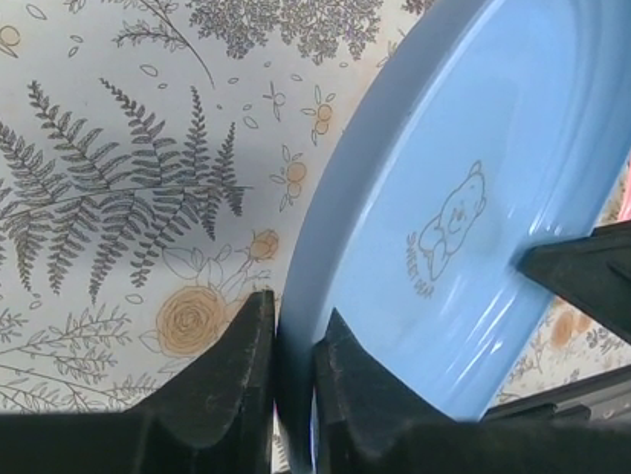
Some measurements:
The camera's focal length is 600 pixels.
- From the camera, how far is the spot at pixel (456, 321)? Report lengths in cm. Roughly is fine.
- Somewhere near 23 cm.
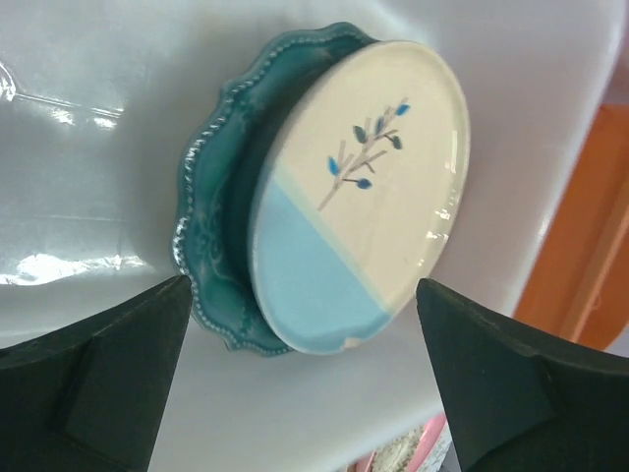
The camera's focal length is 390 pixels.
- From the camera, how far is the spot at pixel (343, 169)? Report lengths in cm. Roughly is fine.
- Somewhere near 22 cm.
